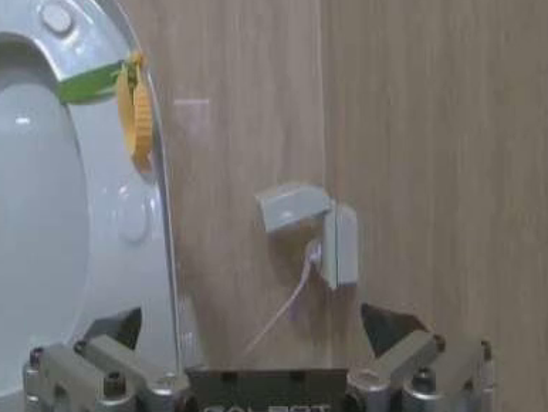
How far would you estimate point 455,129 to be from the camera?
456 millimetres

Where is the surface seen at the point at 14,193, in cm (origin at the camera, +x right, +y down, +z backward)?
(-30.3, -1.1, -51.2)

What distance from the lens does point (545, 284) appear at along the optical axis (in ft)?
1.162

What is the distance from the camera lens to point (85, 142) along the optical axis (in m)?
0.475

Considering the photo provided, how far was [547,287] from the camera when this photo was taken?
1.158ft

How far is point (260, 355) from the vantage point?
78.9cm

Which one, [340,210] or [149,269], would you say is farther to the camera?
[340,210]

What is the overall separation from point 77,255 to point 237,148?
335mm

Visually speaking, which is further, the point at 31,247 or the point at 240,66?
the point at 240,66

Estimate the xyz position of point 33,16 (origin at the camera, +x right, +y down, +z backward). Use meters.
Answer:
(-0.281, -0.166, -0.505)

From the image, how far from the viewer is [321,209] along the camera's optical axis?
707 millimetres

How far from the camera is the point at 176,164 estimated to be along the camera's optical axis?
30.52 inches

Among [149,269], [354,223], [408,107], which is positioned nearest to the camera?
[149,269]

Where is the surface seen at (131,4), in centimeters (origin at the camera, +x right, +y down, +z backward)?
(-24.7, -26.0, -76.3)

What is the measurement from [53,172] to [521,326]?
48.7cm

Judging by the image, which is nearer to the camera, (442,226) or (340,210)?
(442,226)

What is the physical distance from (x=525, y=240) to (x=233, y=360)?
524 mm

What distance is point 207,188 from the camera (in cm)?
77.9

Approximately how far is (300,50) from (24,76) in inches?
17.76

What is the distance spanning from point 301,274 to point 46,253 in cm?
41.3

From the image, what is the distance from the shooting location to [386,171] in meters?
0.608

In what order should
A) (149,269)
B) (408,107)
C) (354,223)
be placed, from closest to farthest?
(149,269) → (408,107) → (354,223)

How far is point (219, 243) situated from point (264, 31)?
0.286m
